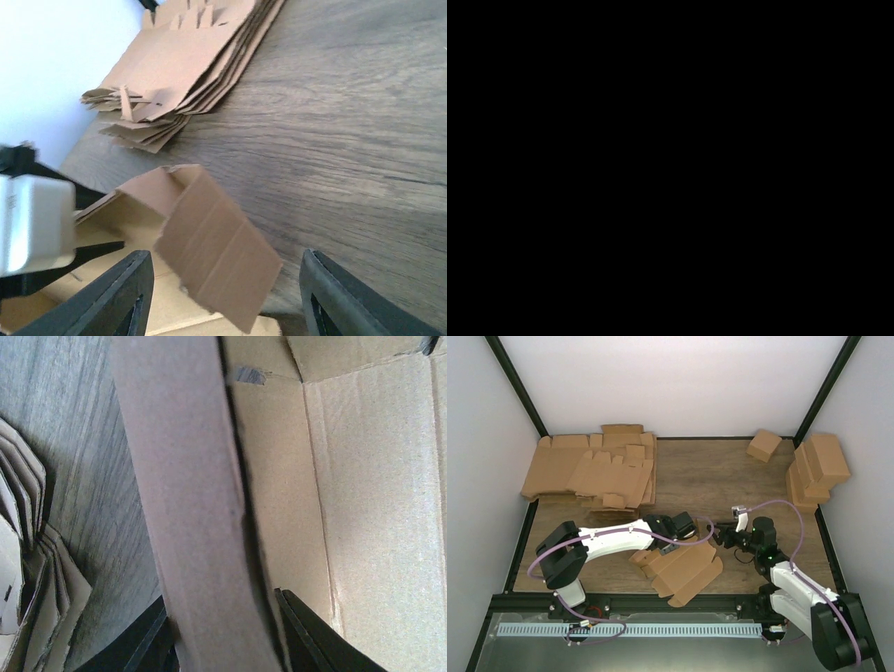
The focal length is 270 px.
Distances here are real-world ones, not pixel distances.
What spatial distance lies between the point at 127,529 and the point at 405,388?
6.96 inches

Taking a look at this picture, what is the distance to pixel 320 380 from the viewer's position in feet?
0.394

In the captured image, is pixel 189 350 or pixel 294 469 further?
pixel 294 469

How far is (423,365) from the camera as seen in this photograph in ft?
0.346

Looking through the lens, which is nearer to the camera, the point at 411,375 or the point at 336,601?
the point at 411,375

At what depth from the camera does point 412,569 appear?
0.404 feet

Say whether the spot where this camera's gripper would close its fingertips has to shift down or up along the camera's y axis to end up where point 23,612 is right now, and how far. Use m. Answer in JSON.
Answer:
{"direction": "down", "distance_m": 0.048}

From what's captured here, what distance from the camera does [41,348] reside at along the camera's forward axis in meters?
0.194

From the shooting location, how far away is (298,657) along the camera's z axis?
6.6 cm

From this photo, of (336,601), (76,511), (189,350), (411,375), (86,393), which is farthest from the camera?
(76,511)

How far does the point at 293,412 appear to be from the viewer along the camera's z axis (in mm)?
121

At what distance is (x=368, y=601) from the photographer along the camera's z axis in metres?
0.134

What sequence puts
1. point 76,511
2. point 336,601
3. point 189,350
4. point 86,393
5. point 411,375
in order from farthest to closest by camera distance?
point 76,511, point 86,393, point 336,601, point 411,375, point 189,350

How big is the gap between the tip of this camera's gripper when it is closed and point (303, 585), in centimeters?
4.9

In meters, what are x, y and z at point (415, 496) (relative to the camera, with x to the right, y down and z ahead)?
(0.082, -0.004, 0.117)

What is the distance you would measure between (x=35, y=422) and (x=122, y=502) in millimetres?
103

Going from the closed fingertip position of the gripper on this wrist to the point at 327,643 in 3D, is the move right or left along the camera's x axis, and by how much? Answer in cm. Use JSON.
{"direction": "right", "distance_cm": 2.1}

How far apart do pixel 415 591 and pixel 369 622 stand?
0.027 meters

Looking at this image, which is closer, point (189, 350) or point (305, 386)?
point (189, 350)

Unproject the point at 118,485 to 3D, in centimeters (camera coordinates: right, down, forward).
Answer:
(-7.5, -1.4, 18.9)

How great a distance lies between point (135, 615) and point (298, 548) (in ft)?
0.478

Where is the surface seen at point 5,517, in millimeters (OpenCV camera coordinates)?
(-171, 8, 209)

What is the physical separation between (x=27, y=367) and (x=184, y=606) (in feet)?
0.776

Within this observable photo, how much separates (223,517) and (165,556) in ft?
0.061

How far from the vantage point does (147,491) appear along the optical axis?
62 mm

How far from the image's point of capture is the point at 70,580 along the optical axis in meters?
0.205

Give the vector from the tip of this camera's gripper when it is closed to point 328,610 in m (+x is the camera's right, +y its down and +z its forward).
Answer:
(0.052, 0.018, 0.045)
